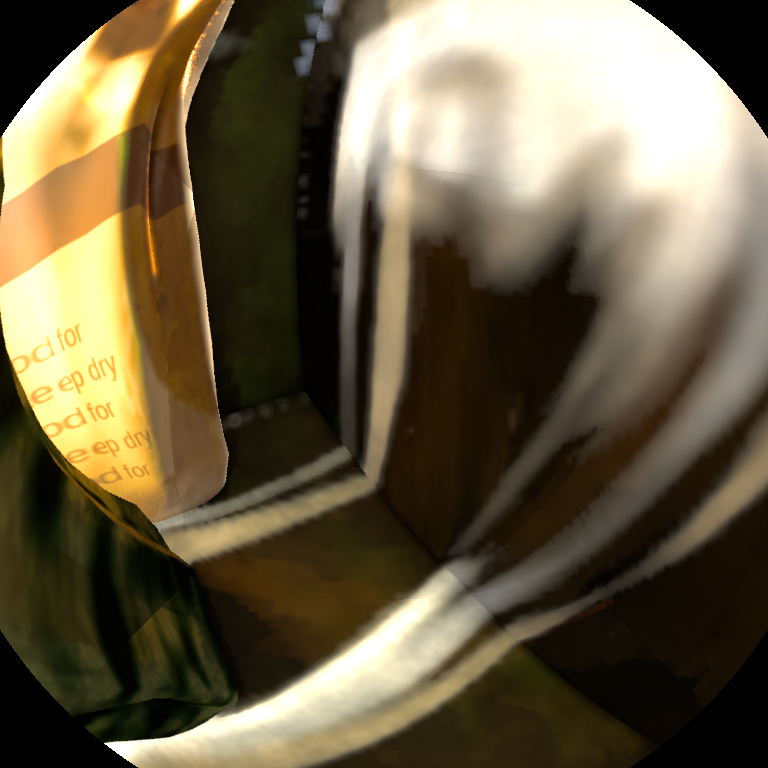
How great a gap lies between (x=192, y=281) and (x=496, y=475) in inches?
6.30

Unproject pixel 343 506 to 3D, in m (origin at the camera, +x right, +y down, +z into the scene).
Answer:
(-0.027, 0.082, 0.171)

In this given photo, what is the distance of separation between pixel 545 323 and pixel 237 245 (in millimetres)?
201

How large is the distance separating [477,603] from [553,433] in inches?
4.89

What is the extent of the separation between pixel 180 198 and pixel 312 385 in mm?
184

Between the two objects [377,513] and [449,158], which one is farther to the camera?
[377,513]

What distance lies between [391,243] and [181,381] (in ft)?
0.383

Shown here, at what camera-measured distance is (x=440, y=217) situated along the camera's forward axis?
7.9 centimetres

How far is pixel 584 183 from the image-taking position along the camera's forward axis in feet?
0.129

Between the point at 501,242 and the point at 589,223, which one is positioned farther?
the point at 501,242

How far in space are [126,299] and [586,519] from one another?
0.180m

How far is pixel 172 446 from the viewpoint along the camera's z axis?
4.44 inches

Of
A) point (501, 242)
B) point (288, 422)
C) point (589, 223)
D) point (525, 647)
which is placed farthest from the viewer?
point (288, 422)

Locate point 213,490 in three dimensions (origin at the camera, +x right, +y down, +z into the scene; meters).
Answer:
(-0.118, 0.074, 0.156)

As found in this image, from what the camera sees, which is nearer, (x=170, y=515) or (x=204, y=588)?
(x=204, y=588)

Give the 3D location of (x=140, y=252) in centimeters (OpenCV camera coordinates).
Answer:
(-9.3, -5.0, 6.7)

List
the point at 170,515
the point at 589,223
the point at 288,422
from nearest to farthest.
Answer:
the point at 589,223, the point at 170,515, the point at 288,422

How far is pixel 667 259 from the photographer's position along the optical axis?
0.031 metres

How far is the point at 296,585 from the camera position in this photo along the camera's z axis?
121 mm

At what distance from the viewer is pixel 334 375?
19.0 centimetres

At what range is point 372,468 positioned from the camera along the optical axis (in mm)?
181

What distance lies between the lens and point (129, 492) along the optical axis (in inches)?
4.11

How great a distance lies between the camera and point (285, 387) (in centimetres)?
25.8
